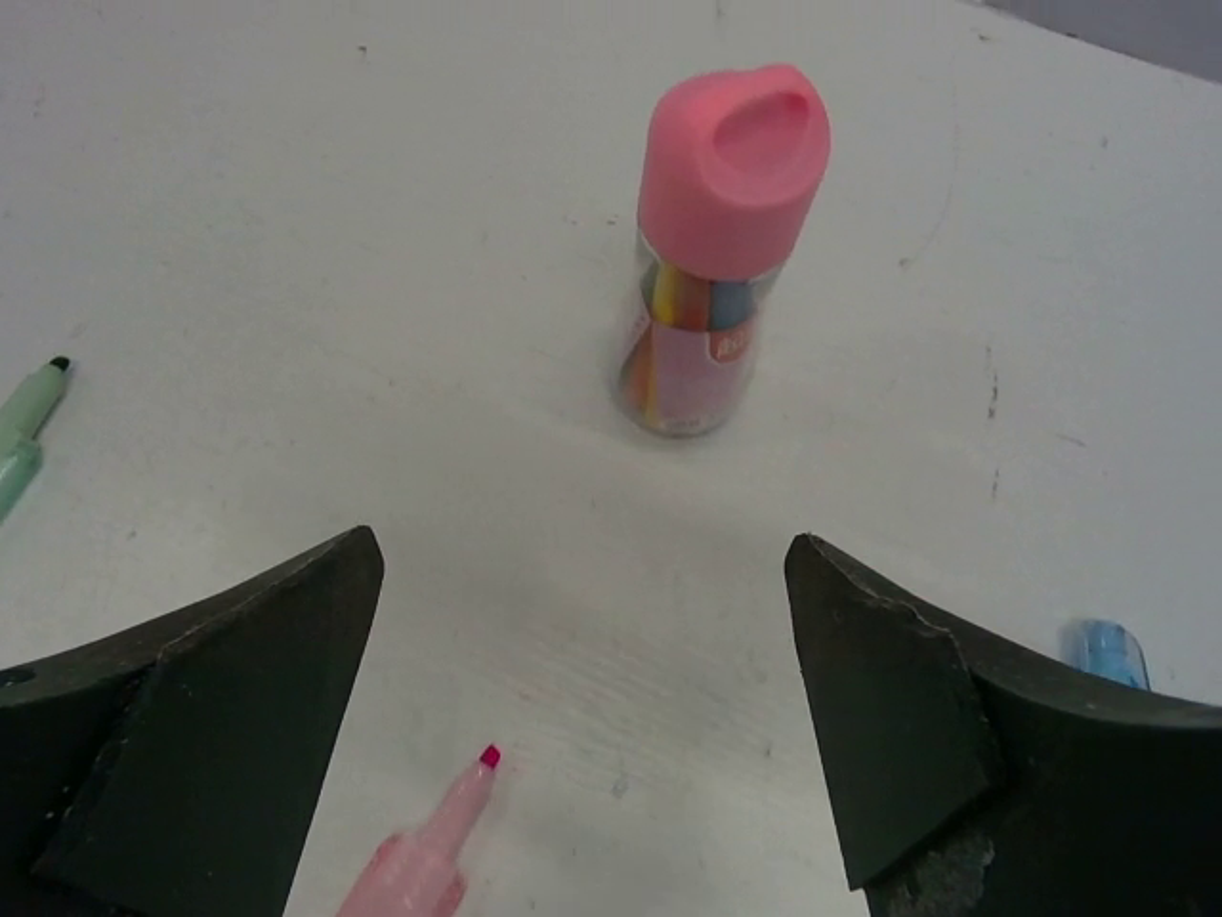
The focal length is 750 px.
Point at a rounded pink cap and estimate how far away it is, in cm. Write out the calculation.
Location: (739, 138)
Edge pixels: (719, 278), (749, 72)
Size in pixels = sqrt((749 - 719)^2 + (278 - 72)^2) = 208 px
True size: about 4.5 cm
Depth = focal length * true size / size in pixels = 750 * 4.5 / 208 = 16.2 cm
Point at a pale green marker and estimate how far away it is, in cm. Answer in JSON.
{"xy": [27, 409], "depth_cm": 25.5}
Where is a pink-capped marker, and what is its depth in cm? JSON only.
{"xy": [409, 879], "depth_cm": 20.1}
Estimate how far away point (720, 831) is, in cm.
22.0
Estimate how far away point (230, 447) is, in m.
0.26
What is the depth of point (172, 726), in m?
0.08
